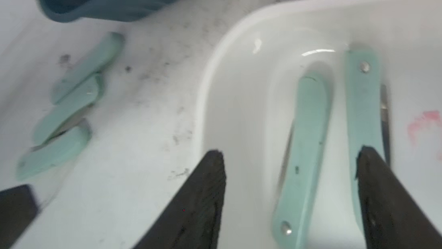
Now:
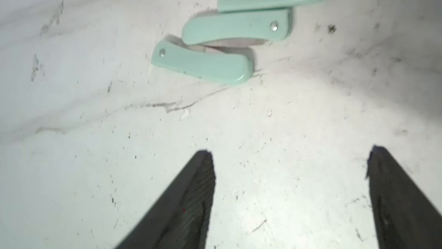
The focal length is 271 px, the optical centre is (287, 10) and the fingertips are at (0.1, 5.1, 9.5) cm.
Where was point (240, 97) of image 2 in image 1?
[87, 159]
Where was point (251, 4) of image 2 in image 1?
[72, 85]
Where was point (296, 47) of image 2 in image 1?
[111, 97]
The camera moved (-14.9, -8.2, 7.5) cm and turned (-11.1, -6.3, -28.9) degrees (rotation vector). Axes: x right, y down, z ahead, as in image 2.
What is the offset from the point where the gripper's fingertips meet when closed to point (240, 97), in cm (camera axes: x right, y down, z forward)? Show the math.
In image 1: (87, 159)
Lens distortion: small
Corrected for the turn = (87, 159) rotated by (11.1, 6.3, 28.9) degrees = (108, -1)
Parallax in x = 108 - 240 = -132 px
Pixels from centre = 108 - 287 = -179 px
Depth = (focal length * move right - pixels from centre * move ahead) / parallax = (271 * (-14.9) - (-179) * 7.5) / (-132) = (-4037.9 - (-1342.5)) / (-132) = -2695.4 / (-132) = 20.4 cm
Right of the camera ≈ -3.5 cm
Down from the camera ≈ 6.1 cm
From the fingertips = (right, down, depth) - fingertips = (-3.5, 6.1, 20.4) - (0.1, 5.1, 9.5) = (-3.6, 1.0, 10.9) cm
Between the fingers? no
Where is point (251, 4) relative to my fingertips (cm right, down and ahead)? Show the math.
In image 1: (72, 85)
Lens distortion: small
Corrected for the turn = (72, 85) rotated by (11.1, 6.3, 28.9) degrees = (119, -67)
Parallax in x = 119 - 251 = -132 px
Pixels from centre = 119 - 287 = -168 px
Depth = (focal length * move right - pixels from centre * move ahead) / parallax = (271 * (-14.9) - (-168) * 7.5) / (-132) = (-4037.9 - (-1260)) / (-132) = -2777.9 / (-132) = 21.0 cm
Right of the camera = (x - centre x) * depth / focal length = (251 - 287) * 21.0 / 271 = -2.8 cm
Down from the camera = (y - centre y) * depth / focal length = (4 - 10) * 21.0 / 271 = -0.5 cm
From the fingertips = (right, down, depth) - fingertips = (-2.8, -0.5, 21.0) - (0.1, 5.1, 9.5) = (-2.9, -5.6, 11.5) cm
Between the fingers? no
